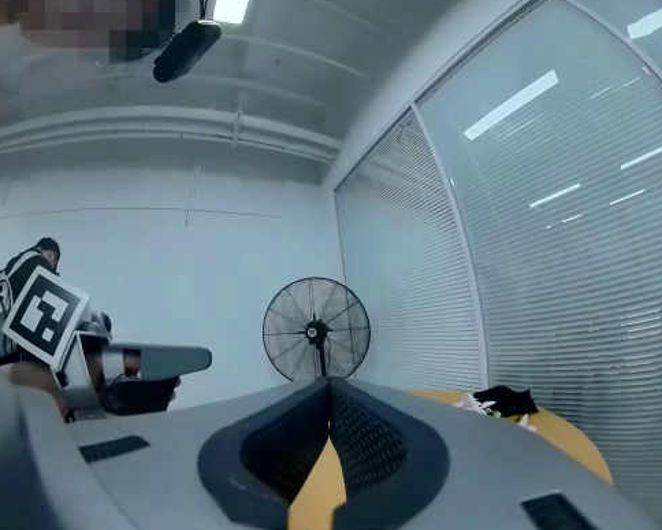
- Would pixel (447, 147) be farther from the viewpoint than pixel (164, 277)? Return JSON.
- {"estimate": false}
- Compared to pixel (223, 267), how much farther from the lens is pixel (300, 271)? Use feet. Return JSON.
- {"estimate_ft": 0.9}
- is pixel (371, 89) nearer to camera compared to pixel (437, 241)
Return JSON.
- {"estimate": false}
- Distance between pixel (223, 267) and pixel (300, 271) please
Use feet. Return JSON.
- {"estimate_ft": 2.2}
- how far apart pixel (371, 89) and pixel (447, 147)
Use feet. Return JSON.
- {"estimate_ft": 3.6}
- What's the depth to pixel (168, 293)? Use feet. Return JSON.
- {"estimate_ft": 4.5}
